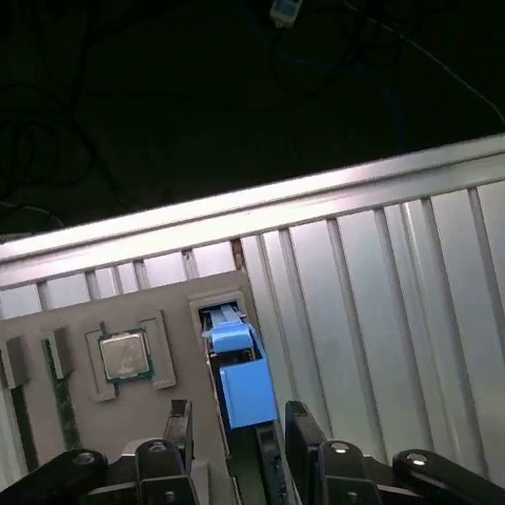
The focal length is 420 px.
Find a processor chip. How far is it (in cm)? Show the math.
Location: (124, 349)
Opposite edges: (120, 334), (130, 379)
Size in the image = sqrt((130 - 120)**2 + (379 - 334)**2) = 46 px
Real size ~ 3.5 cm
Depth = focal length * real size / size in the image = 420 * 3.5 / 46 = 32.0 cm
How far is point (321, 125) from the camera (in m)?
1.16
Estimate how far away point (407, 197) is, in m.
0.33
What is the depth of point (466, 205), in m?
0.34
